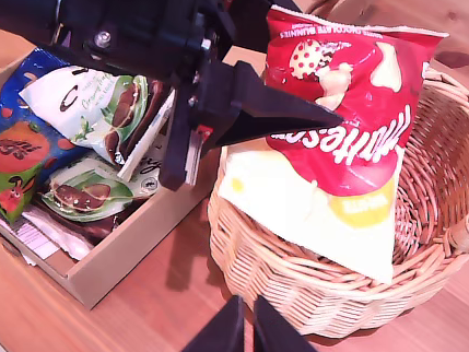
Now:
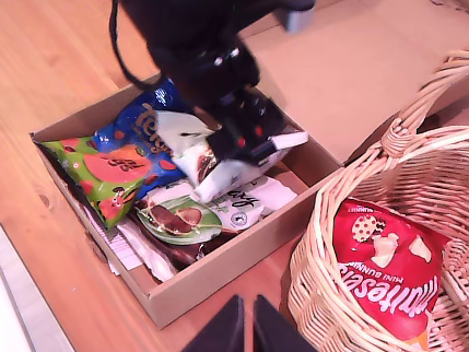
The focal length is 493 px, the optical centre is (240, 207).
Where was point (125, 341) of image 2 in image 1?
[53, 326]
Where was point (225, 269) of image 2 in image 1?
[143, 235]
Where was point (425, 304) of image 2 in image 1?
hidden
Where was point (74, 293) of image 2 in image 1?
out of view
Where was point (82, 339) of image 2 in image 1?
[7, 333]
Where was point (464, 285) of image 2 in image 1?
hidden
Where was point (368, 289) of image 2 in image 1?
hidden
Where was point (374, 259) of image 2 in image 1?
hidden
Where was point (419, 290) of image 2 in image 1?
hidden
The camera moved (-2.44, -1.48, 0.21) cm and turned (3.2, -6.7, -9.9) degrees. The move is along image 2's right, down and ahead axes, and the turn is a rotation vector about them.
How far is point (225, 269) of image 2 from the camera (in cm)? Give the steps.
Same point in image 1: (143, 235)
Lens distortion: small
Corrected for the turn = (143, 235) rotated by (-3.2, 6.7, 9.9) degrees = (196, 250)
Disparity in x = 196 - 225 = -29 px
Pixels from centre = 196 - 240 = -44 px
Depth = (focal length × move right - pixels from centre × move ahead) / disparity = (493 × (-2.44) - (-44) × 0.21) / (-29) = (-1202.92 - (-9.24)) / (-29) = -1193.68 / (-29) = 41.2 cm
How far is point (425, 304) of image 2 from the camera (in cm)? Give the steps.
Same point in image 1: hidden, so can't triangulate
Depth ≈ 38.0 cm
